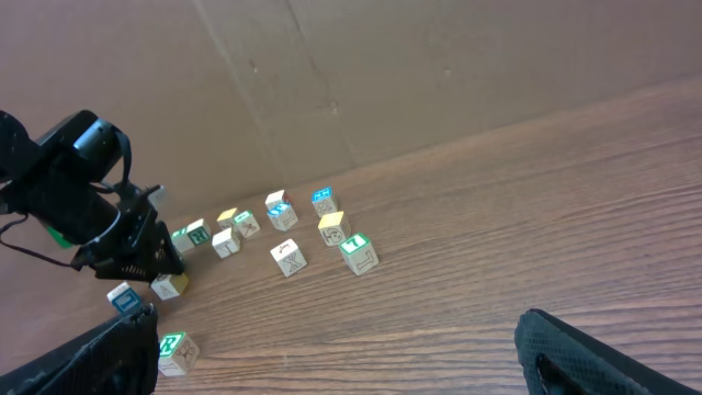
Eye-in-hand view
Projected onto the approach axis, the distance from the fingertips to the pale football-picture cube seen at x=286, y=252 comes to 11 inches.
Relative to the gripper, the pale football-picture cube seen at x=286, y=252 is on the left.
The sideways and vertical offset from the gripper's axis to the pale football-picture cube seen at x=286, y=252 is 3 inches to the left and 7 inches down.
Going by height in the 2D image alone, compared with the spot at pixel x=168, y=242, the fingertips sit lower.
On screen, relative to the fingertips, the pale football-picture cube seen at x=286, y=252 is higher.
